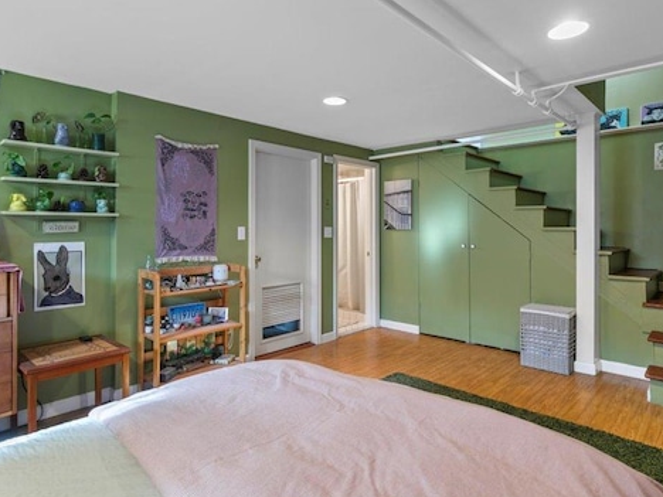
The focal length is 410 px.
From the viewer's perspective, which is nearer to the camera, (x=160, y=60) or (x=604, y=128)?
(x=160, y=60)

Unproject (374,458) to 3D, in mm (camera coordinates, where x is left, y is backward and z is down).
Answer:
(-108, -1047, 520)

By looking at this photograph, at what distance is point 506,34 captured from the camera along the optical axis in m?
2.04

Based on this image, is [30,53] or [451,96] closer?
[30,53]

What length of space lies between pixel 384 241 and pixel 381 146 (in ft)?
3.86

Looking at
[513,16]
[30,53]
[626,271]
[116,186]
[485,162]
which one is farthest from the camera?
[485,162]

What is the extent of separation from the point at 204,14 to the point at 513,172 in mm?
3873

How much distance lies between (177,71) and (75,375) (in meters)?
2.16

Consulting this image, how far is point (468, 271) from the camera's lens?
4.45 meters

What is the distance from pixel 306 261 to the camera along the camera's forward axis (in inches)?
176

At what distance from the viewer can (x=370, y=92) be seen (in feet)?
9.59

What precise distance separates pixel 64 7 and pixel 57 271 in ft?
5.58

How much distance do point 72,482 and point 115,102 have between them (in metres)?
2.70

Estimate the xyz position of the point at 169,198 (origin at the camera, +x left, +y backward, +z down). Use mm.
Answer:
(1273, -3204, -394)

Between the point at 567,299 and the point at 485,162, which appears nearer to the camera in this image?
the point at 567,299

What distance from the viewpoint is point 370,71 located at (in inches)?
98.8

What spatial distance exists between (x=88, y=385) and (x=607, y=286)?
4.19m

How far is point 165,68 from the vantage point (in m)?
2.46

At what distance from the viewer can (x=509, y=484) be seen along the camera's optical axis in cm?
94

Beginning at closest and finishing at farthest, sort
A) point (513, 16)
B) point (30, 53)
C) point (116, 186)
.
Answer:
point (513, 16), point (30, 53), point (116, 186)

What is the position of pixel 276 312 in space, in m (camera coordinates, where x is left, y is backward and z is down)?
(0.55, -4.21, 0.64)

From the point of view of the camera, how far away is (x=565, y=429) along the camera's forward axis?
8.36 ft

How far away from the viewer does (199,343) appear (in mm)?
3434
